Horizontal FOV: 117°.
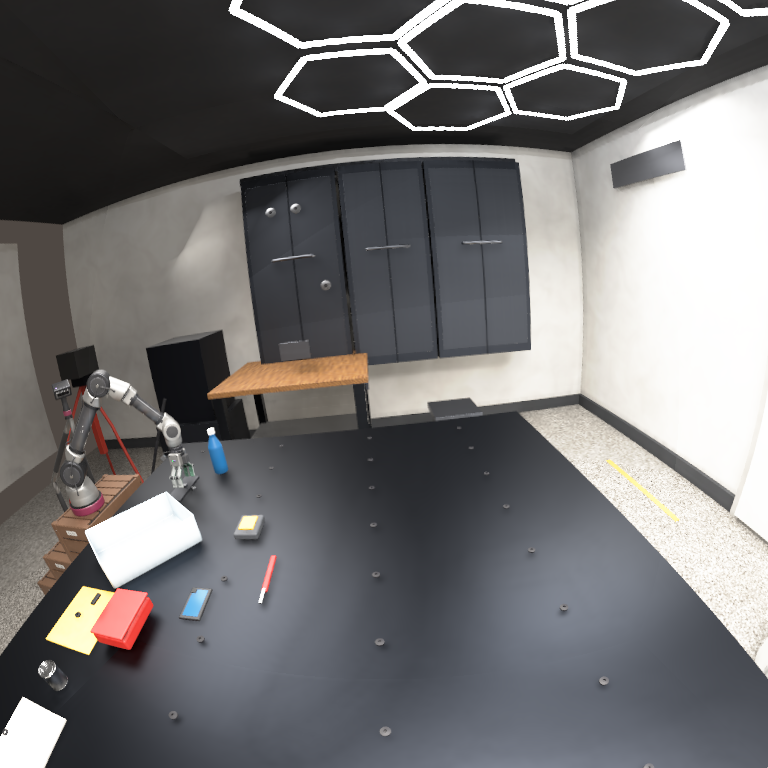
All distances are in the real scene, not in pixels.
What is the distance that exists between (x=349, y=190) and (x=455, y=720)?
136.08 inches

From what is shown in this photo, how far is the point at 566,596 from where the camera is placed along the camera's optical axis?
78.6 centimetres

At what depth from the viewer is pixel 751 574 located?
125.6cm

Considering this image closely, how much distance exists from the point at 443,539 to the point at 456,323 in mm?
2558

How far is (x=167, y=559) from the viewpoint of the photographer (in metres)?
1.023

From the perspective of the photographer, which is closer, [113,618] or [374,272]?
[113,618]

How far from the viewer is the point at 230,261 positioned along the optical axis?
359.6 cm

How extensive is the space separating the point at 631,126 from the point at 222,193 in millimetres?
4095

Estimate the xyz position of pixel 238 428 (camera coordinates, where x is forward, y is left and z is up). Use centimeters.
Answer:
(332.1, 135.9, -41.6)

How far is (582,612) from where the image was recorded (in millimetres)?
722

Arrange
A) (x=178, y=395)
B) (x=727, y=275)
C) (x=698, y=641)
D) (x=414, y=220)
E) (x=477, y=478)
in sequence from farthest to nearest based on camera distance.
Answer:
1. (x=414, y=220)
2. (x=178, y=395)
3. (x=727, y=275)
4. (x=477, y=478)
5. (x=698, y=641)

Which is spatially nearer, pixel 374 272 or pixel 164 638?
pixel 164 638

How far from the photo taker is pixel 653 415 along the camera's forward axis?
111.83 inches

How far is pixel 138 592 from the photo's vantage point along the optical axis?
0.783 metres

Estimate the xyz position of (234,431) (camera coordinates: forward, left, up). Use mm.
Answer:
(3210, 1355, -431)

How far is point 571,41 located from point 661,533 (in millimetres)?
3009

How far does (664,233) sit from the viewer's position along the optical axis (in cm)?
234.5

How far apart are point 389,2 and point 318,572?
230.7cm

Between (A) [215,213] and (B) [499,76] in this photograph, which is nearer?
(B) [499,76]

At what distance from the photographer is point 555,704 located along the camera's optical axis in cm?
50.4

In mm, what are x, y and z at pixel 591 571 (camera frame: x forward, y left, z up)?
(847, -577, -522)

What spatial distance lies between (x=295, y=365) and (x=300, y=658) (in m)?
2.687

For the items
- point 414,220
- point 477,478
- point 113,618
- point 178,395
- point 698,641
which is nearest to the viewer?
point 698,641
